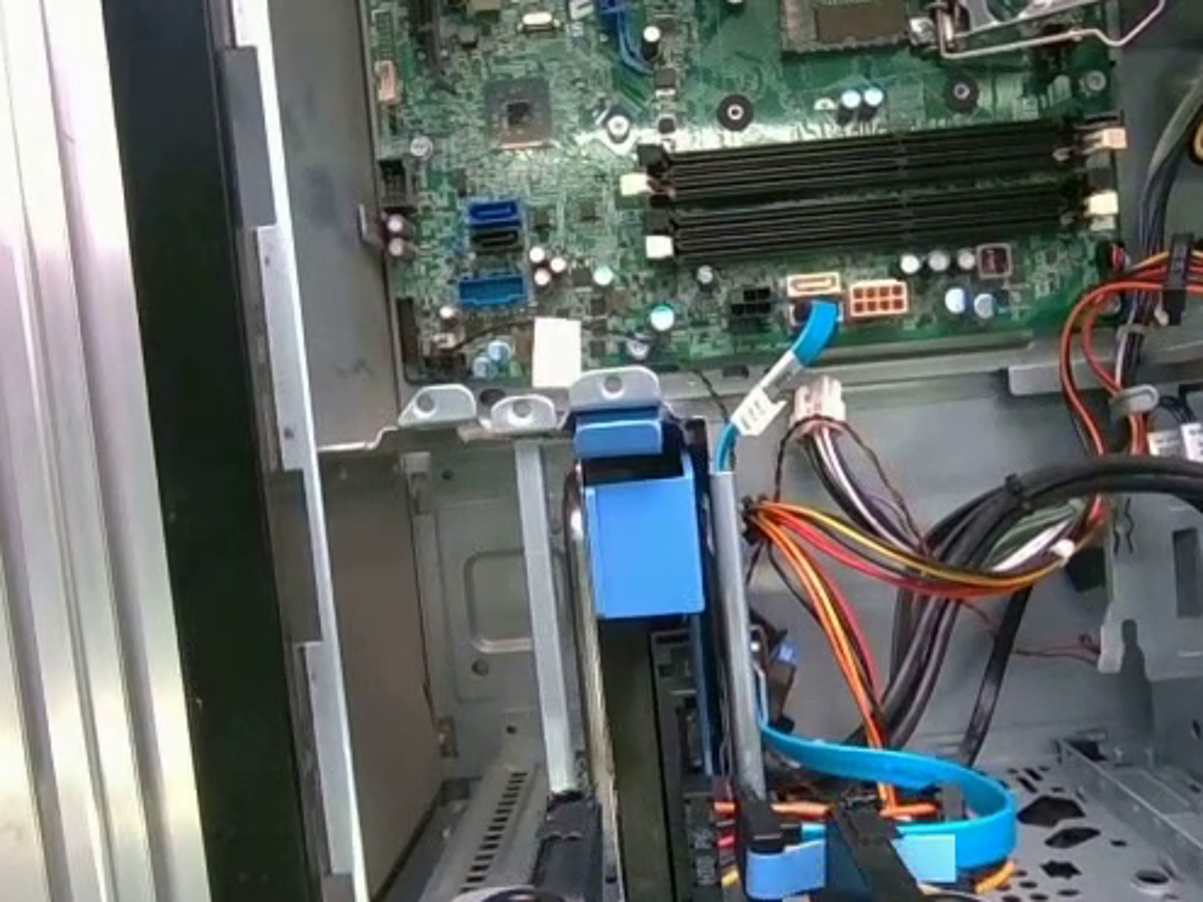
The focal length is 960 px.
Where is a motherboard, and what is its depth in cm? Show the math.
Pixel: (679, 120)
Opposite edges: (377, 139), (1121, 139)
Size in the image = 1121 − 377 = 744 px
True size ≈ 24.5 cm
Distance from the camera = focal length × true size / size in the image = 960 × 24.5 / 744 = 31.6 cm
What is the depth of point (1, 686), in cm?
35.3
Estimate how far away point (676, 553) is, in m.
0.190
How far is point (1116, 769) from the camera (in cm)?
33.7
